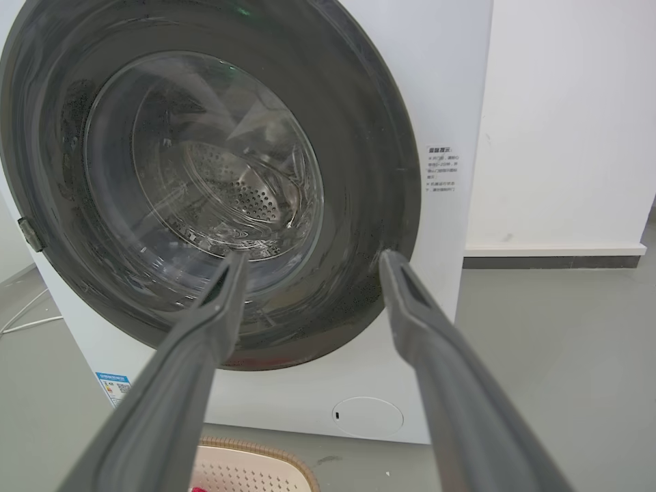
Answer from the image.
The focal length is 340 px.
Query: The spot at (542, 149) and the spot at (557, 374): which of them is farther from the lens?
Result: spot at (542, 149)
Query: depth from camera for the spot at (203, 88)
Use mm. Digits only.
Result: 363
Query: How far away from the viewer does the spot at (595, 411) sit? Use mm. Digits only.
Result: 629
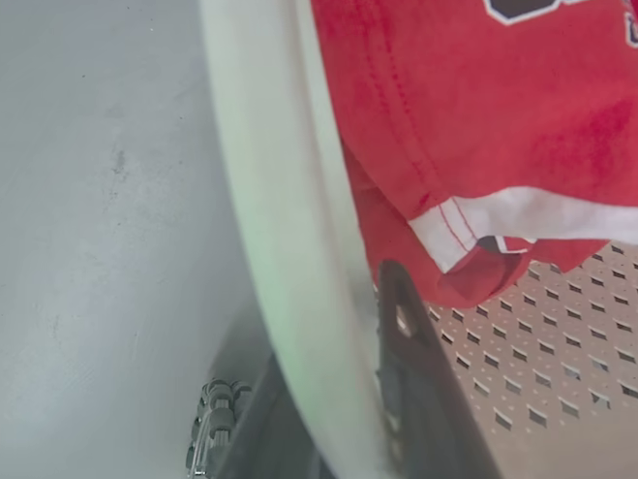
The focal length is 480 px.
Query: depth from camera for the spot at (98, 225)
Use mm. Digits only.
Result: 433
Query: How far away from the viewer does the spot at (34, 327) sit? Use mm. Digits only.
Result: 447
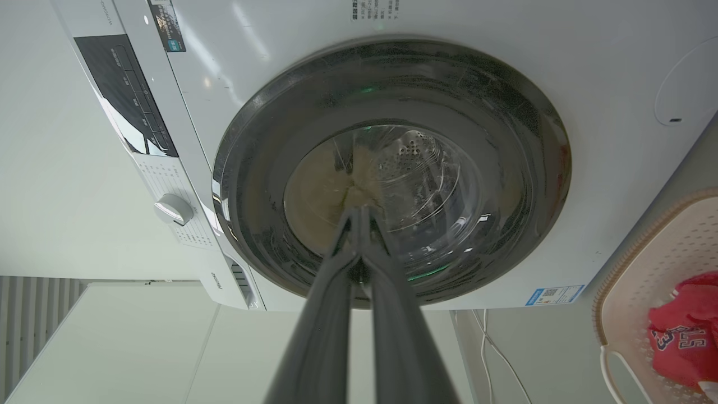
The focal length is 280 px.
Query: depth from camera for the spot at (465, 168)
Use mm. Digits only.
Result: 395
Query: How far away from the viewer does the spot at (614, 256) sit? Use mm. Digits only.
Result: 528
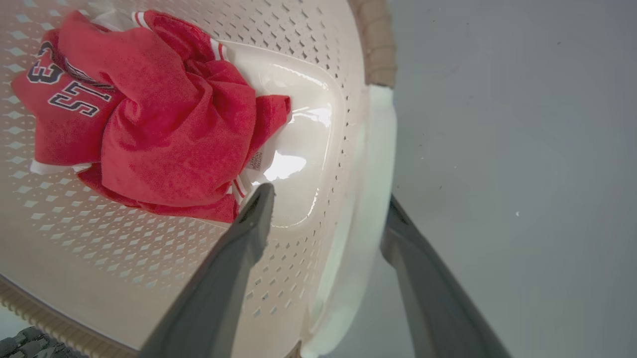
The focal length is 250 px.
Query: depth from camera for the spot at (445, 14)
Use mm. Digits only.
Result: 215
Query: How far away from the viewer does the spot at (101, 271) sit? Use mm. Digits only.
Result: 190
